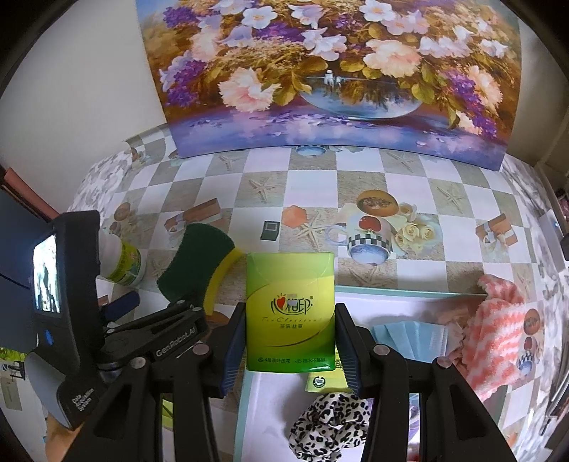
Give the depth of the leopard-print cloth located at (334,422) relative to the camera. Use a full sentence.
From where the picture was taken, the leopard-print cloth located at (334,422) is about 5.3 inches away.
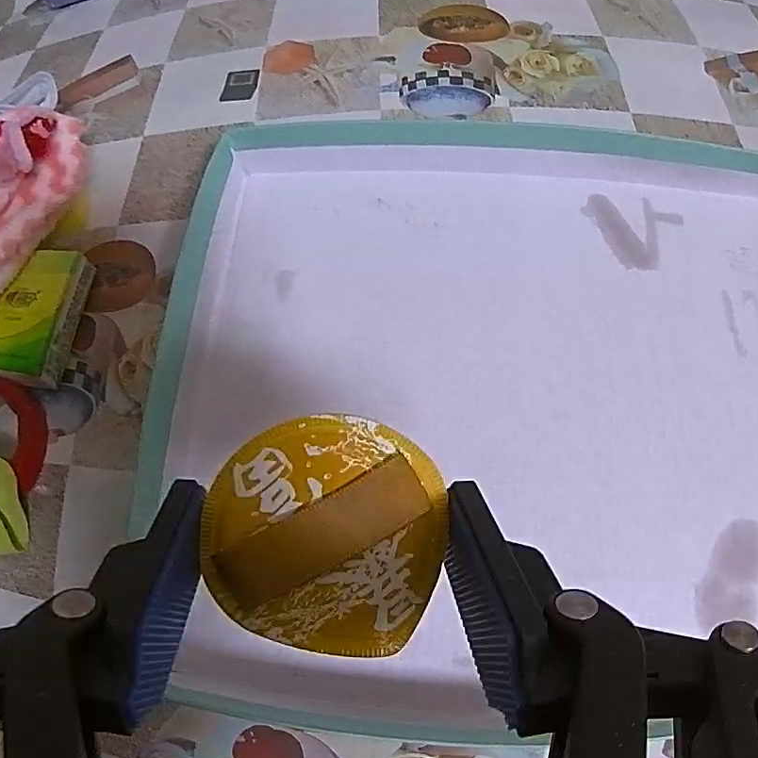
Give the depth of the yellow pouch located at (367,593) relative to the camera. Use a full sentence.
From where the picture was taken, the yellow pouch located at (367,593) is about 4.0 inches away.
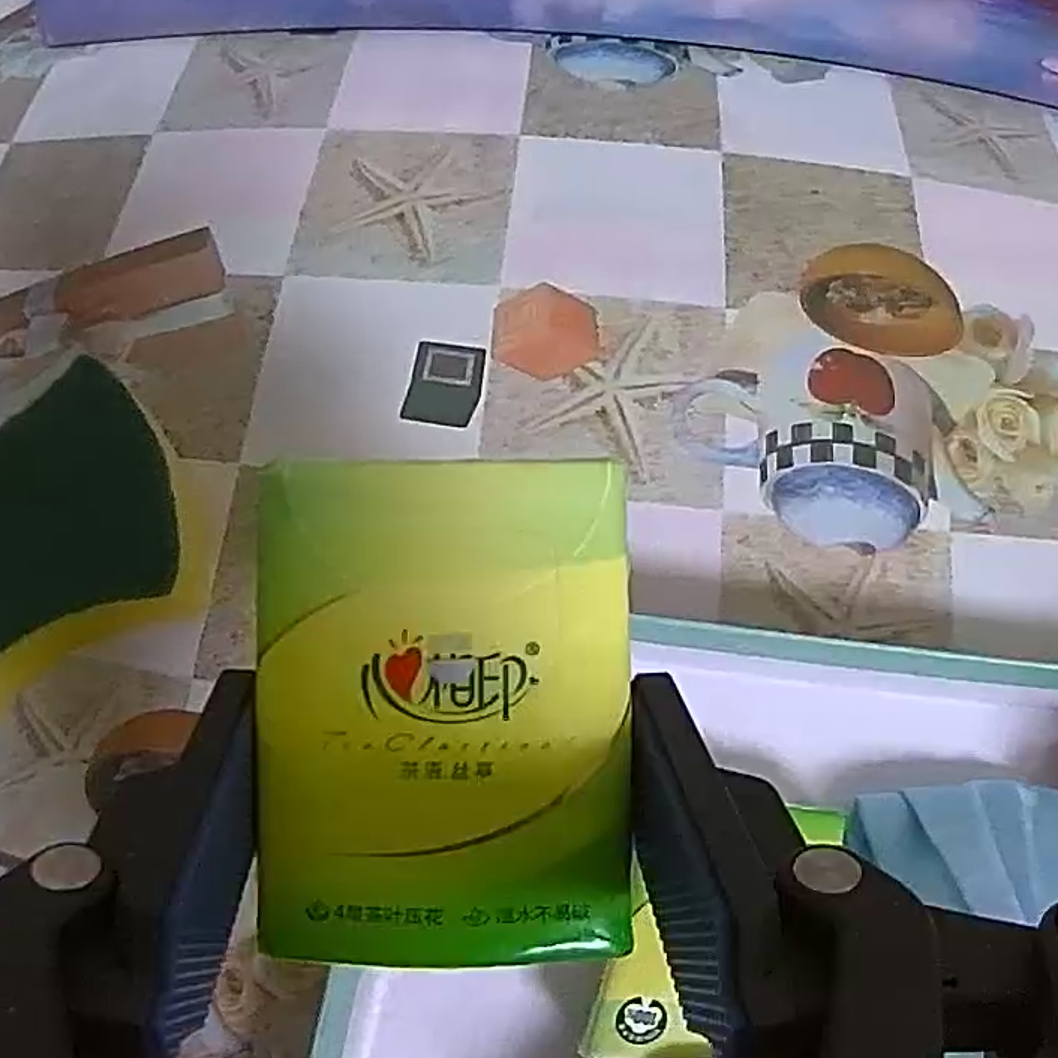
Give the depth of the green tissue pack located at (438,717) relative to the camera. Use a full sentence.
From where the picture was taken, the green tissue pack located at (438,717) is about 4.1 inches away.
